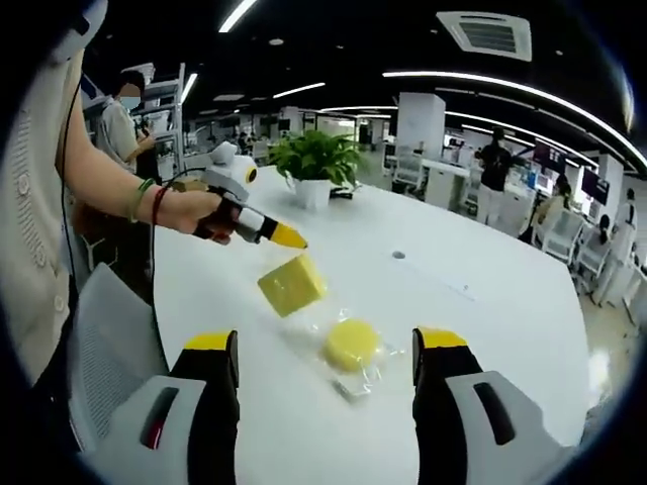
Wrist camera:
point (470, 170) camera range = 247 cm
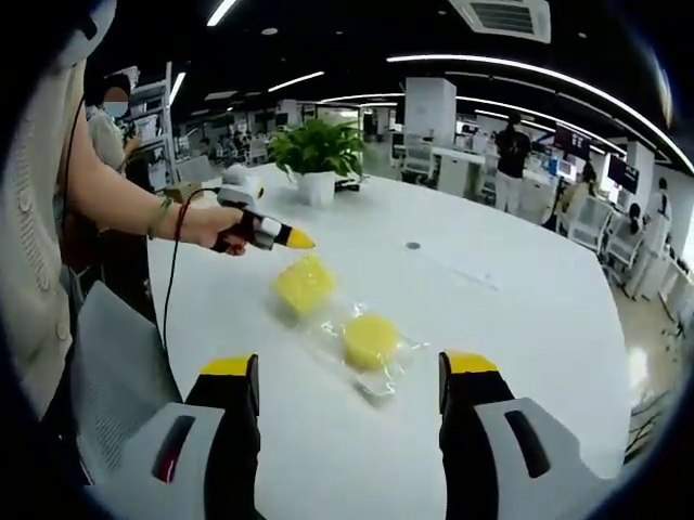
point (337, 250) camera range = 57 cm
